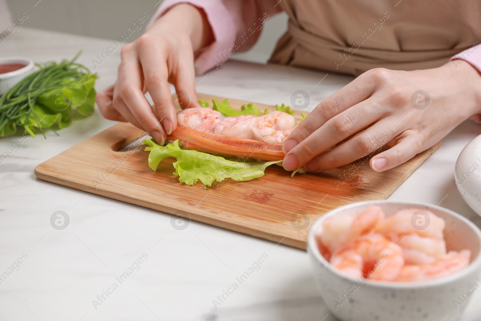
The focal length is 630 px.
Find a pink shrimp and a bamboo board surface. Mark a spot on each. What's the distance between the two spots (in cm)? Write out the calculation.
Pink shrimp: pixel (371, 259), depth ≈ 38.4 cm
Bamboo board surface: pixel (228, 198), depth ≈ 52.2 cm
Gap across the image ≈ 9.3 cm
Depth gap = 52.2 - 38.4 = 13.8 cm
Total distance = √(gap across the image² + depth gap²) = √(9.3² + 13.8²) = 16.6 cm
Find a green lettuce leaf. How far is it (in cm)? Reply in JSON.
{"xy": [203, 165], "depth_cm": 56.7}
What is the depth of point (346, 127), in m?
0.517
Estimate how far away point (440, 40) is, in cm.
66.7
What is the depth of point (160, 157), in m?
0.573
